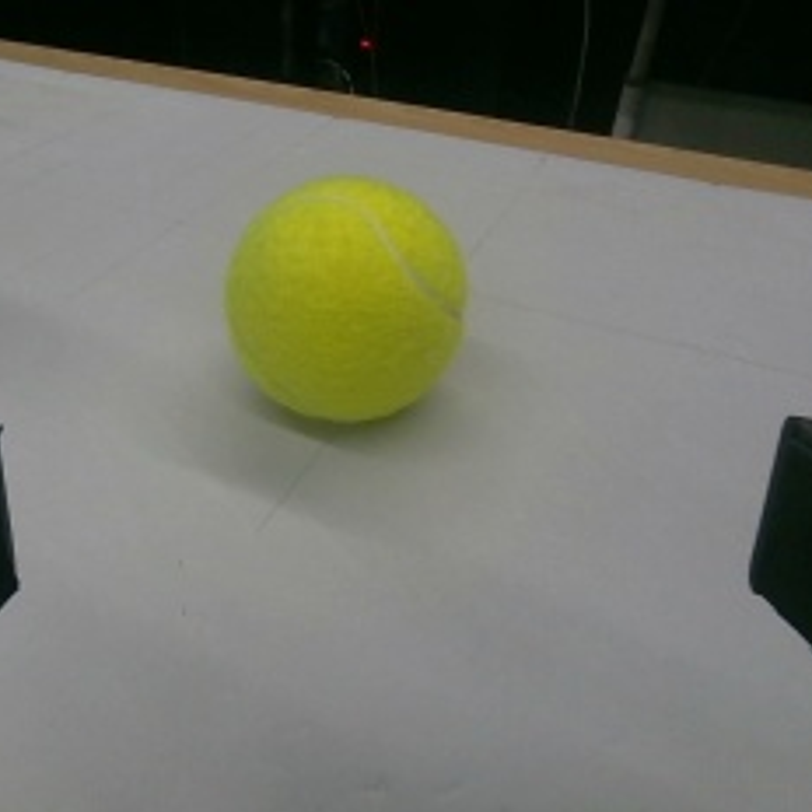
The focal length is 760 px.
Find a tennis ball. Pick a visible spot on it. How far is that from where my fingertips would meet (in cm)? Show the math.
Where the fingertips would meet: at (377, 464), depth ≈ 11.2 cm
Tennis ball: at (348, 278), depth ≈ 18.0 cm
Forward = object depth - fingertip depth = 18.0 - 11.2 = 6.8 cm
Right of the fingertips ≈ -0.1 cm
Down from the fingertips ≈ -4.0 cm
Distance = sqrt(forward^2 + right^2 + down^2) = sqrt(6.8^2 + (-0.1)^2 + (-4.0)^2) = 7.9 cm
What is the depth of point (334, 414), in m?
0.203
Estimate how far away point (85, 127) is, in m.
0.409
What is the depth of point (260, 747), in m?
0.149
